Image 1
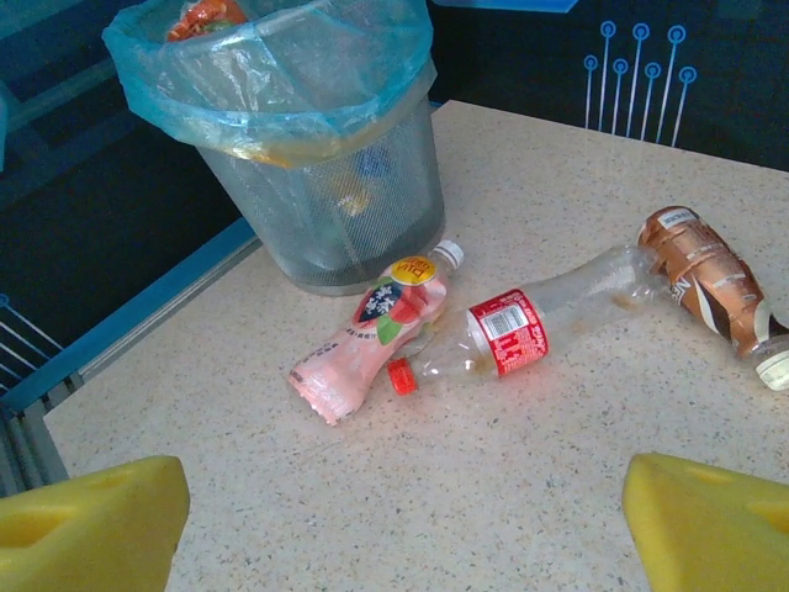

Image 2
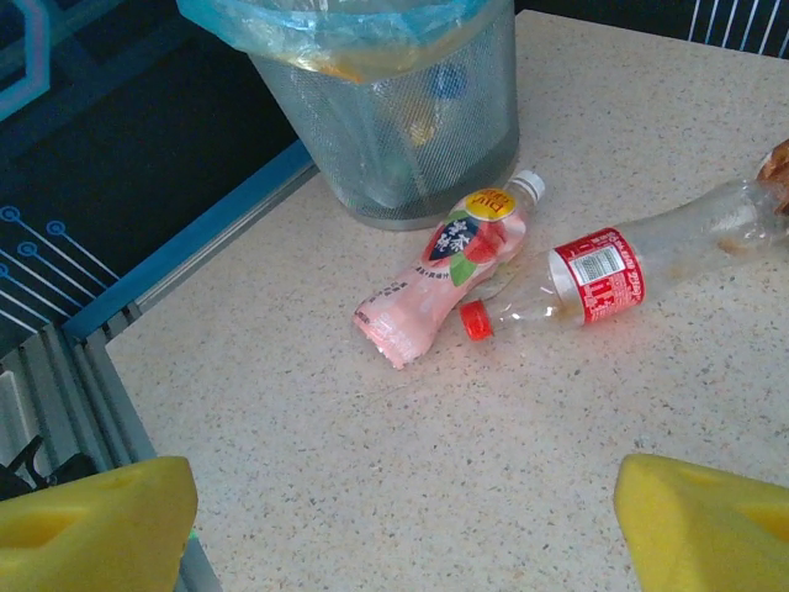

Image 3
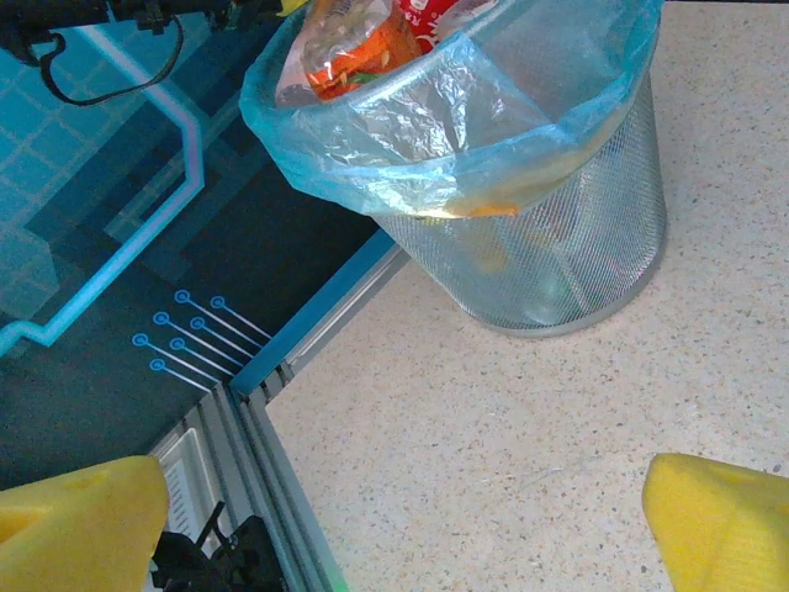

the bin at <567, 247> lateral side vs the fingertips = Right.
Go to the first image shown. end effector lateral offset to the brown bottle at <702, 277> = 239 mm to the right.
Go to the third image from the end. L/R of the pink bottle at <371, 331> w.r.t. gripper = Left.
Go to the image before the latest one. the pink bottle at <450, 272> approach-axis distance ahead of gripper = 282 mm.
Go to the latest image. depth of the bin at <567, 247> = 338 mm.
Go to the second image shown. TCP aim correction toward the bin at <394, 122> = 4 mm to the left, then 30 mm up.
